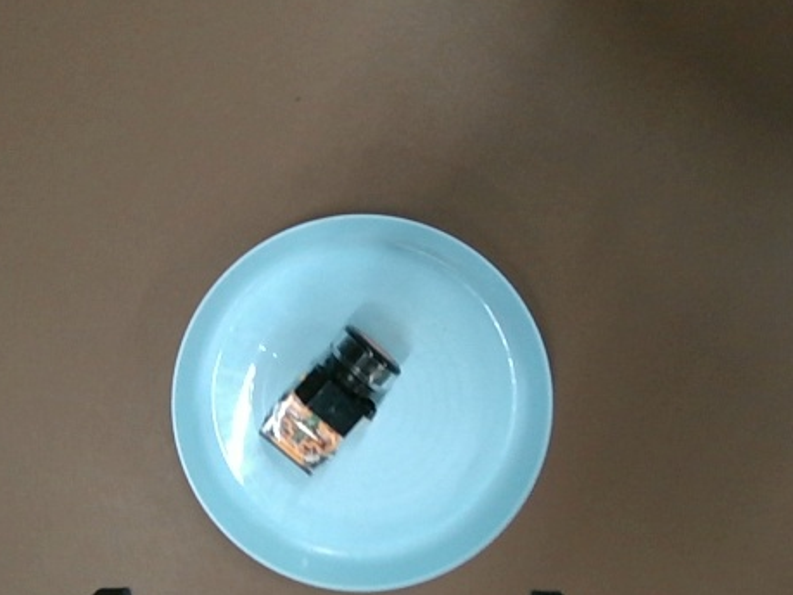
Does the width of the light blue plate at (431, 478) exceed 30 centimeters? Write 1 for yes and 0 for no.

0

